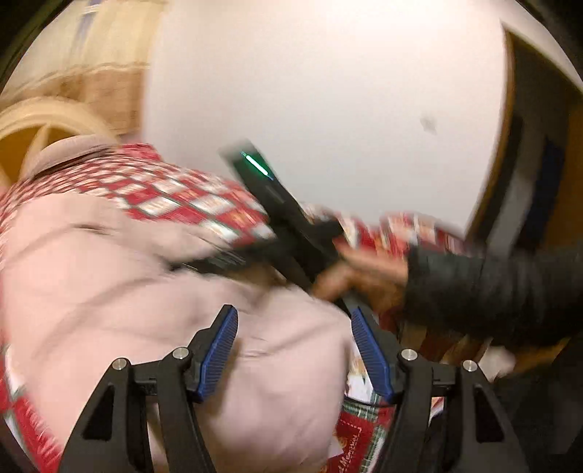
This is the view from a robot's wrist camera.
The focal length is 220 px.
> how far point (216, 265) from the white wall at (321, 91)
about 129.9 centimetres
> Looking at this photo, what's the depth of point (216, 265)?
about 17.1 centimetres
> Depth estimate for point (341, 179), please.
about 124.3 centimetres
> How much farther than point (389, 417) is point (337, 99) from the camera?
about 88.9 centimetres
> What distance separates the white wall at (321, 91) from the camera?
about 105.2 centimetres
> Can you tell how far point (376, 134) is from the camera?
about 104.5 centimetres
